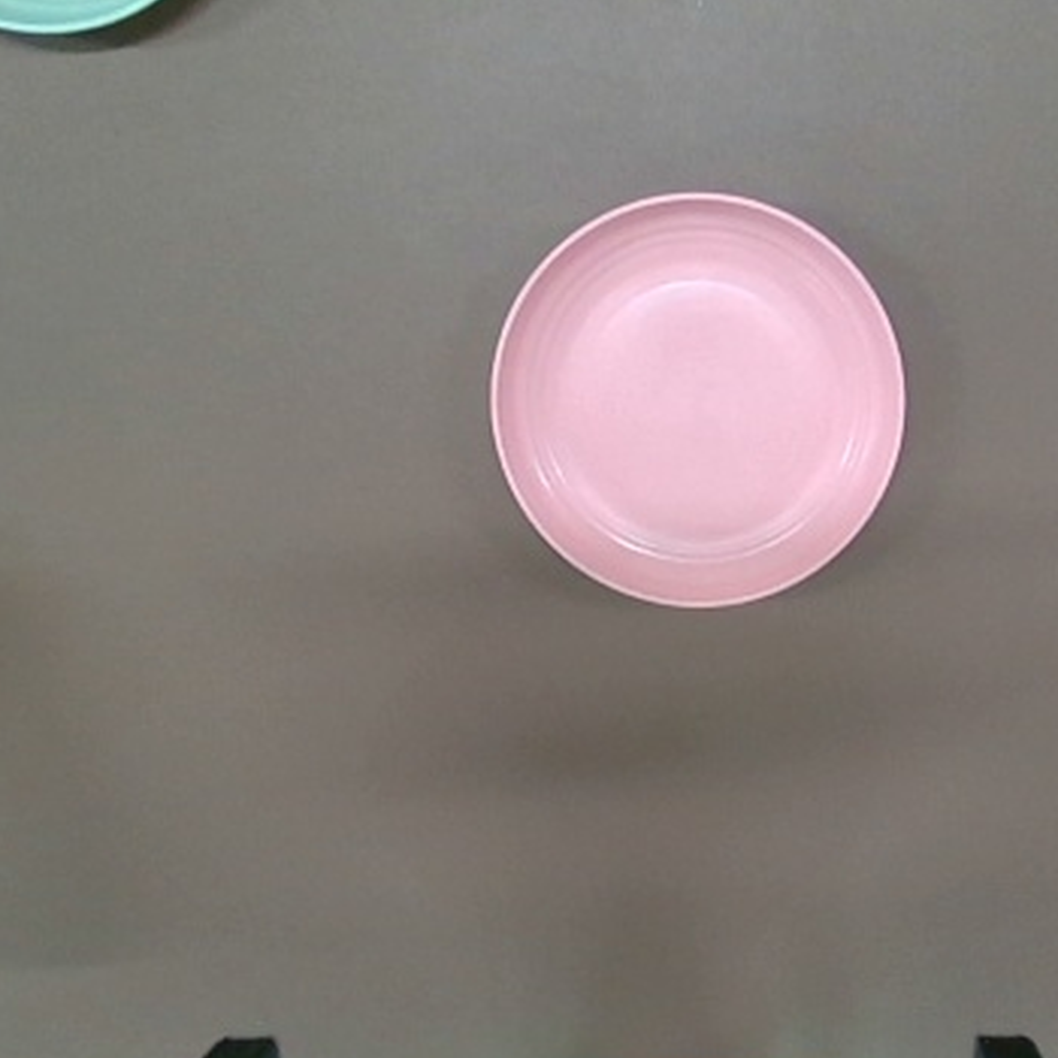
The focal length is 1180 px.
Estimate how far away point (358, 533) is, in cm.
60.4
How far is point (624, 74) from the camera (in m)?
0.538
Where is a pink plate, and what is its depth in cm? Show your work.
Pixel: (696, 400)
Edges: (491, 400), (905, 400)
Apparent size = 905 - 491 = 414 px
True size ≈ 20.0 cm
Distance = focal length * true size / apparent size = 1180 * 20.0 / 414 = 57.0 cm
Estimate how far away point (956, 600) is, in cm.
61.8
